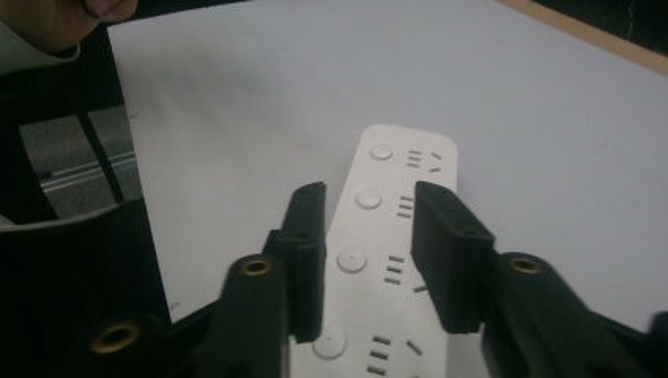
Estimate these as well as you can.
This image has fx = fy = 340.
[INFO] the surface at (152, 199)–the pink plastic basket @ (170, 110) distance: Not in the image.
[INFO] measured depth of the surface at (262, 303): 2.4 inches.
